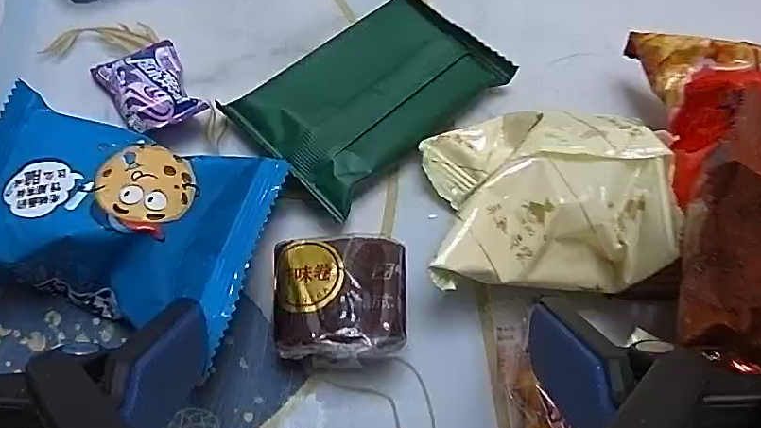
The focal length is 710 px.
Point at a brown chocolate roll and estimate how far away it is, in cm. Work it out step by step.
Pixel: (342, 299)
Edges: (275, 298), (406, 298)
Size in the image = 406 - 275 = 131 px
True size ≈ 3.3 cm
Distance = focal length * true size / size in the image = 710 * 3.3 / 131 = 17.9 cm
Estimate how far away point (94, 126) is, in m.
0.18
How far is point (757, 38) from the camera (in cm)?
29.4
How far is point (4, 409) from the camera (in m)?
0.08
